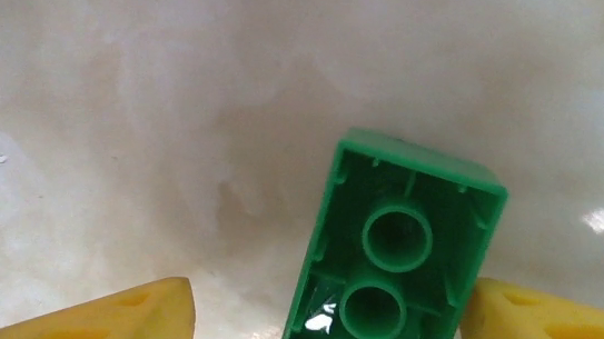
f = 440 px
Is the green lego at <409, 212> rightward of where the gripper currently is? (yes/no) Yes
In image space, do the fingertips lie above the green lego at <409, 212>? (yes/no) No
